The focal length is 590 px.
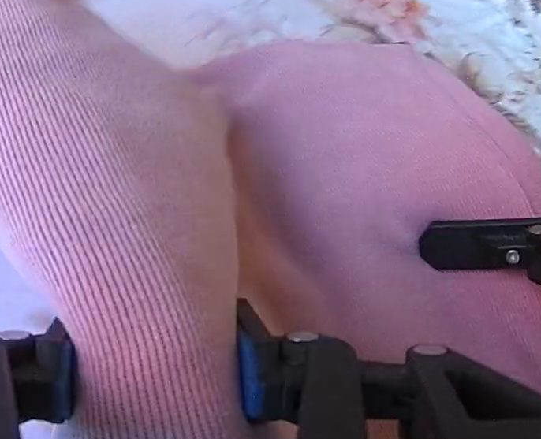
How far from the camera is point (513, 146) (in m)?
0.214

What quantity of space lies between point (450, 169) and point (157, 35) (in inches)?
7.47

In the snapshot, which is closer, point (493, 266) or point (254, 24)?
point (493, 266)

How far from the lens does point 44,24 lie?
161 millimetres

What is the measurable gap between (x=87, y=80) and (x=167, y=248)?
0.057 m

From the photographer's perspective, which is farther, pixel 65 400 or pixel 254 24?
pixel 254 24

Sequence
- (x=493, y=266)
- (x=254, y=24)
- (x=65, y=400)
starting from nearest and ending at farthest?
(x=65, y=400)
(x=493, y=266)
(x=254, y=24)

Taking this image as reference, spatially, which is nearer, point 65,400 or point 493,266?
point 65,400

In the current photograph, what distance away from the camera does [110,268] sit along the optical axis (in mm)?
123

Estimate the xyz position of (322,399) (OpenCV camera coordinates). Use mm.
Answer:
(8, 27, 85)

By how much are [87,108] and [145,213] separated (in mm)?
36

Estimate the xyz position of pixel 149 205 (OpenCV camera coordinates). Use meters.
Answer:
(-0.028, -0.003, 0.135)

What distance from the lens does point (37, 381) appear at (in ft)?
0.320

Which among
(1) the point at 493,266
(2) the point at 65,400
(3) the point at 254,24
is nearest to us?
(2) the point at 65,400

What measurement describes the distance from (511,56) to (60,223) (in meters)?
0.475

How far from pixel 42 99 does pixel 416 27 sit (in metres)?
0.371

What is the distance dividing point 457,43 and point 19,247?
0.424 metres

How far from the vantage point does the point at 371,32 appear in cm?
41.3

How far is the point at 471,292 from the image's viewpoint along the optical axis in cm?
20.3

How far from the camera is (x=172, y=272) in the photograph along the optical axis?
0.125 metres

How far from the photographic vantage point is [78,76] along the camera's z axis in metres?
0.151

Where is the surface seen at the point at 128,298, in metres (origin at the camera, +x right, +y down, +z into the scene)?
(-0.029, 0.017, 0.120)

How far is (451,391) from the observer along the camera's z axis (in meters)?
0.087
